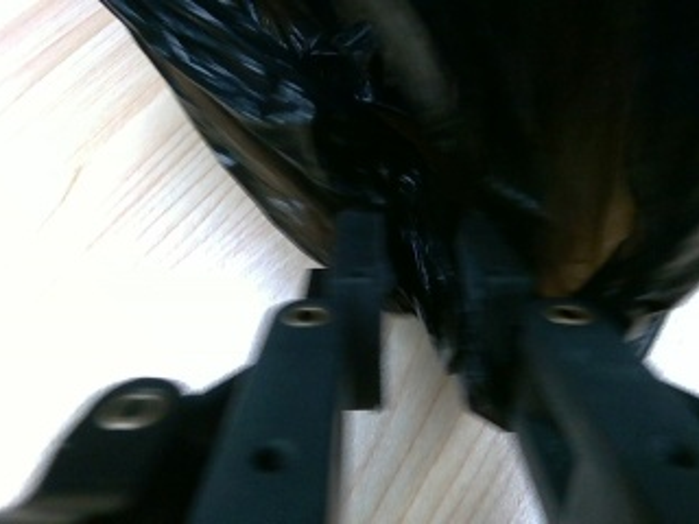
The point at 258,254 has a depth from the camera of 5.9 inches.
The point at 320,385 has a depth from the camera of 2.5 inches.
The point at 18,110 has a depth from the camera of 7.8 inches.
The point at 92,254 has a depth from the camera of 6.3 inches.
The point at 422,278 has a depth from the camera of 4.1 inches.
The point at 368,116 has a depth from the camera of 3.9 inches.
By my estimate, the point at 110,38 is 8.2 inches from the camera.
